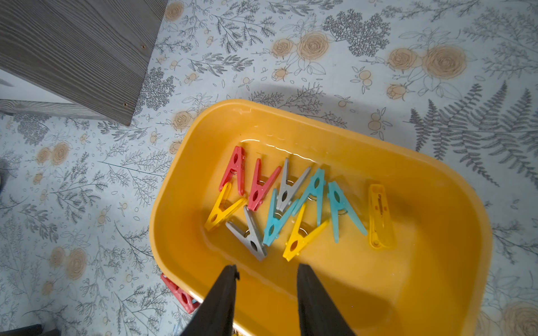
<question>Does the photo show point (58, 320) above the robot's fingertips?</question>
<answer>nope</answer>
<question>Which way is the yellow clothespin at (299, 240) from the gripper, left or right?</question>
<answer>right</answer>
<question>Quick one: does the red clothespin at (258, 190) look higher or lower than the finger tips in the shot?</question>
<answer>higher</answer>
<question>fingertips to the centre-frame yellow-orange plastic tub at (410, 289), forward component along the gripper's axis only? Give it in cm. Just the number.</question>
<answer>4.0</answer>
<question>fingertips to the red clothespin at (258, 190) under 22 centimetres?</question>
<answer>yep</answer>
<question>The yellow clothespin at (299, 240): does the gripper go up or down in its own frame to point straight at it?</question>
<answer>down</answer>
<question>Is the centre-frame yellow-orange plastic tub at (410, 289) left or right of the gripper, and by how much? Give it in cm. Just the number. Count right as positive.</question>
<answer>12.3</answer>
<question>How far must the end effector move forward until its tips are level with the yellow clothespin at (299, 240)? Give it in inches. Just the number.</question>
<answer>3.1</answer>
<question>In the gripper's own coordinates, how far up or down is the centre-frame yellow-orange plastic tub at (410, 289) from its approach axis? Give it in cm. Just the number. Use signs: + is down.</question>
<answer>7.2</answer>
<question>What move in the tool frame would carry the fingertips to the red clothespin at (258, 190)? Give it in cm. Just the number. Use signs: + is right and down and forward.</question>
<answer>-1.0, 2.9, 11.8</answer>
